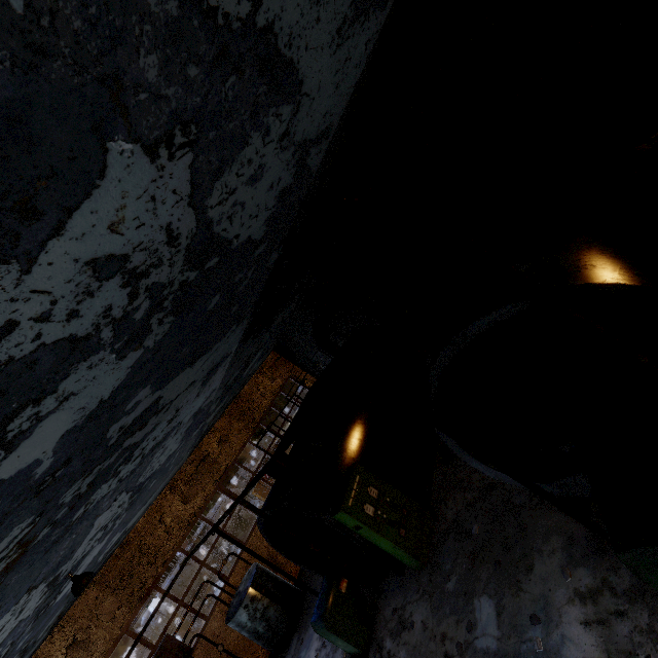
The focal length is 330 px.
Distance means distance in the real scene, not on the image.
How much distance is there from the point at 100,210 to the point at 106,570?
584 inches

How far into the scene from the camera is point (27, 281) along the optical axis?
2059 millimetres

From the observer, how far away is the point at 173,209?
2.97m

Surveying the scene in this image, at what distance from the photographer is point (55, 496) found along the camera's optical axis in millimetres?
4383

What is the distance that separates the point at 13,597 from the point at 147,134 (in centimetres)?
752

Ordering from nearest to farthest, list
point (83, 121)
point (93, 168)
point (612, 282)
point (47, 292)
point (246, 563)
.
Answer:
1. point (83, 121)
2. point (93, 168)
3. point (47, 292)
4. point (612, 282)
5. point (246, 563)

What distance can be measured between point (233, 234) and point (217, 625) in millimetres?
14657

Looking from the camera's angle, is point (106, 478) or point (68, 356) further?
point (106, 478)

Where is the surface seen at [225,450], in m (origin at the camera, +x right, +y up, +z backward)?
(-5.16, -6.08, -16.42)

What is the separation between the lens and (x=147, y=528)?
42.8ft

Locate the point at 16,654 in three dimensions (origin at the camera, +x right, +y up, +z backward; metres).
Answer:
(-7.48, -7.80, -7.88)

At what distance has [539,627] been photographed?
4914 millimetres

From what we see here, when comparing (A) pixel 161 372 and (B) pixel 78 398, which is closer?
(B) pixel 78 398

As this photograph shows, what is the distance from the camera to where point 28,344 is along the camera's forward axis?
2.38 meters

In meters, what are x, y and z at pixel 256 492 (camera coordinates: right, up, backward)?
(-6.32, -14.29, -28.67)

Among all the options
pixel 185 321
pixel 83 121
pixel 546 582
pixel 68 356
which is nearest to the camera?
pixel 83 121

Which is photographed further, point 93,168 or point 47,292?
point 47,292

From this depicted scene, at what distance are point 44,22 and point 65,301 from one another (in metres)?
1.71

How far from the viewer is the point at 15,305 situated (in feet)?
6.86

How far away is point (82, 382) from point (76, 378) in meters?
0.16

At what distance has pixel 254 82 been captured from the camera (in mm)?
2932

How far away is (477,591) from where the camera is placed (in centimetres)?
617

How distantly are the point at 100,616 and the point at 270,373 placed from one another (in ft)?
41.4
